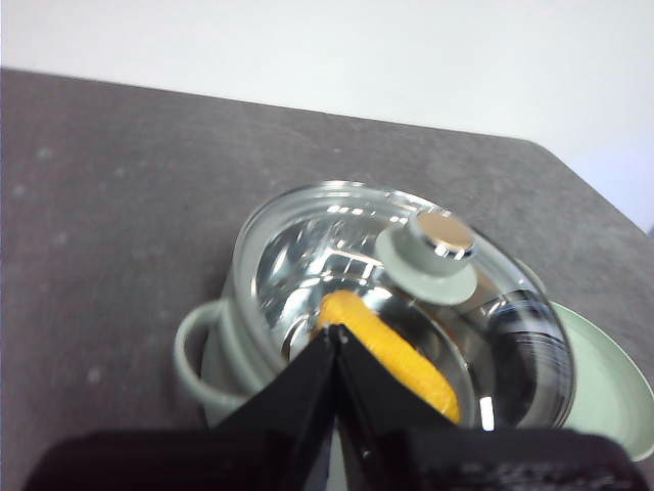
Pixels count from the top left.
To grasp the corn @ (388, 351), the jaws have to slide right.
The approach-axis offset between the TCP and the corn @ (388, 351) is 17.9 centimeters.
